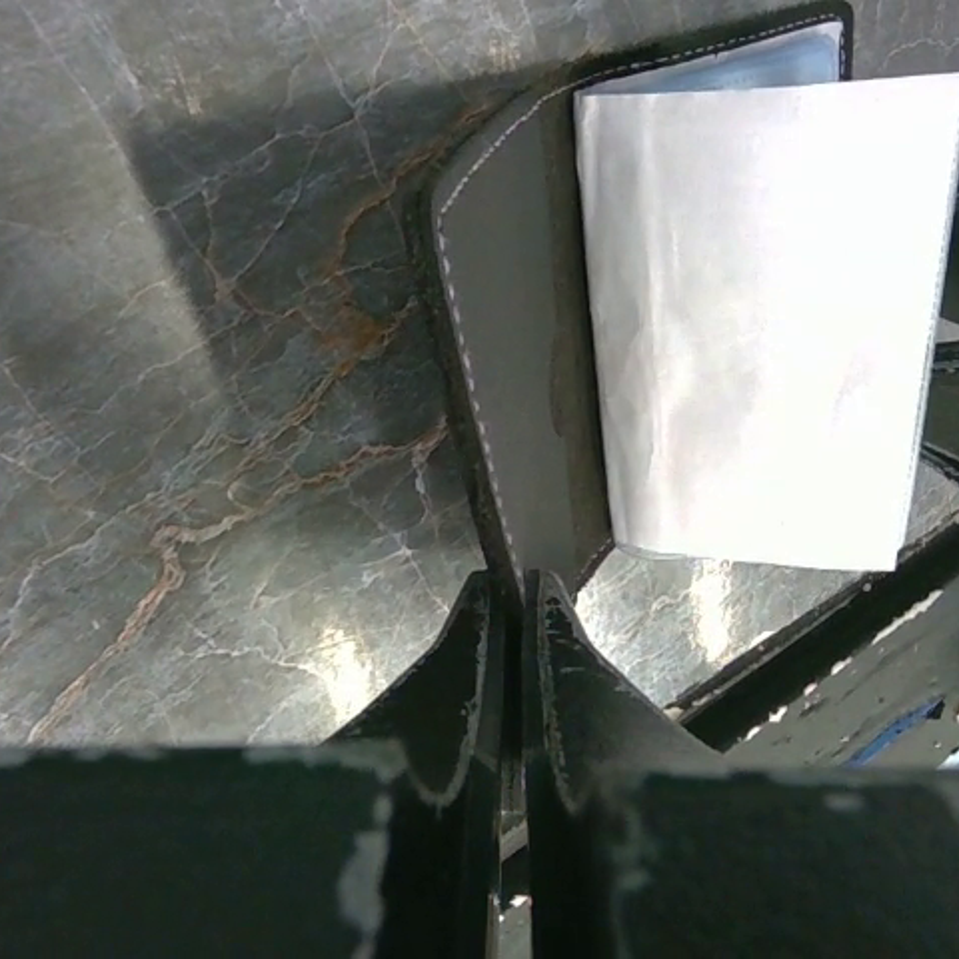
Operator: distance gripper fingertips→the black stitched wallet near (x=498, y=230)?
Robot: ~2.4 in
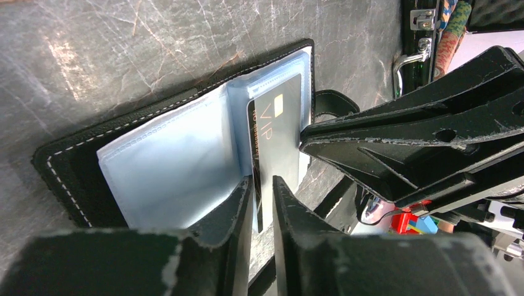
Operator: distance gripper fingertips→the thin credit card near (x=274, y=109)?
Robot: ~1.6 in
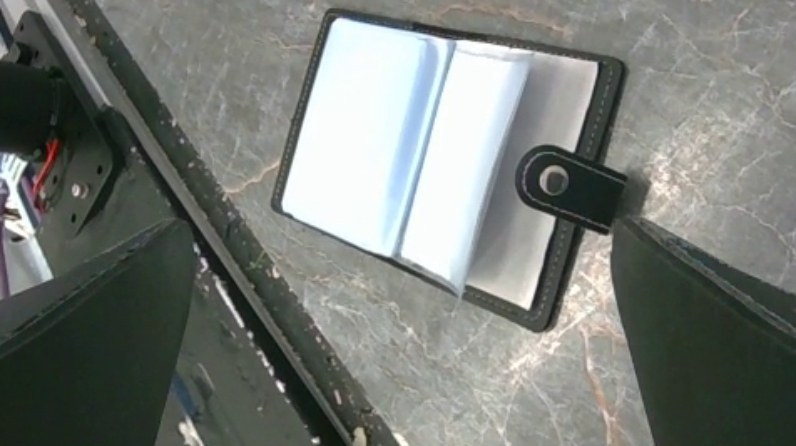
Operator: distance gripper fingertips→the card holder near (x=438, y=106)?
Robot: ~6.1 in
